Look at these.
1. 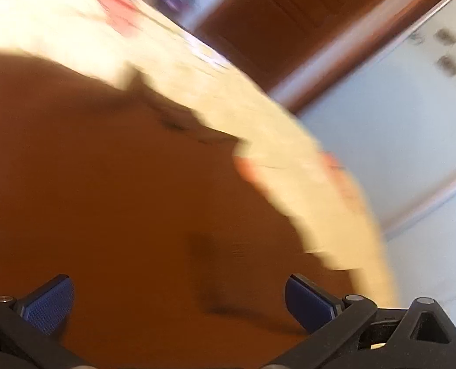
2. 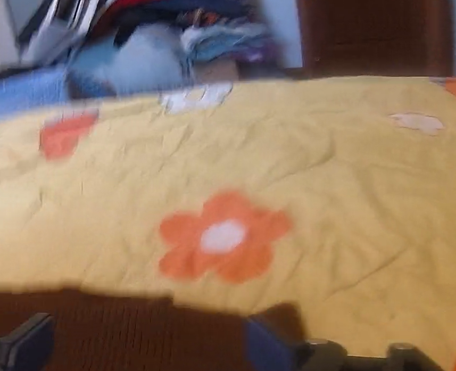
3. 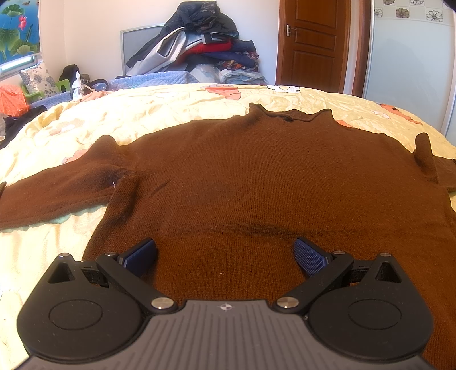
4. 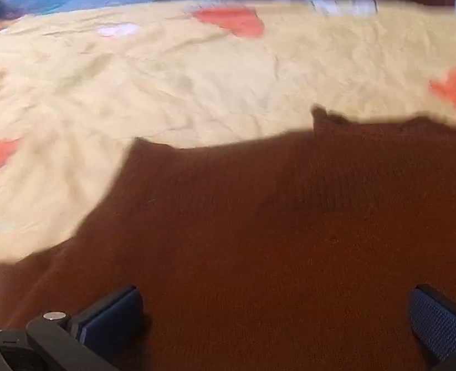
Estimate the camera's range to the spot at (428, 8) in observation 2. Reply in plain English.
Around 2064 mm.

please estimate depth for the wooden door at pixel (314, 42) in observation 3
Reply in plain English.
Approximately 1848 mm.

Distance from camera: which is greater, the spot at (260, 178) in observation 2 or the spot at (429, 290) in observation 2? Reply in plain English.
The spot at (260, 178) in observation 2, I'd say.

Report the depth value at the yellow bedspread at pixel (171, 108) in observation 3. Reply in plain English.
Roughly 385 mm from the viewpoint.

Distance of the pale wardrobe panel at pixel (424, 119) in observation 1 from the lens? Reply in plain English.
The depth is 1044 mm.

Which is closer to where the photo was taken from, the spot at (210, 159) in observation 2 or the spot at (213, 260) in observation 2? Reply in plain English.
Closer: the spot at (213, 260) in observation 2

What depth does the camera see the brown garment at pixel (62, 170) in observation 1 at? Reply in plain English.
Somewhere near 190 mm.

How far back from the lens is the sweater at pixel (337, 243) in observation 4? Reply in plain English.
194 mm, roughly.

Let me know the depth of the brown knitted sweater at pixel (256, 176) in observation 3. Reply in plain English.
I'd say 207 mm.

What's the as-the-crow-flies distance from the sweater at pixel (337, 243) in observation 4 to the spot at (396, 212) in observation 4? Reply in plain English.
It's about 43 mm.

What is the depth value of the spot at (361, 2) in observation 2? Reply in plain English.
The spot at (361, 2) in observation 2 sits about 2088 mm away.

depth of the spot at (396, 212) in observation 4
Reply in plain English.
Its depth is about 209 mm.

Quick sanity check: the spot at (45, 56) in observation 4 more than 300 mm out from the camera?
Yes.

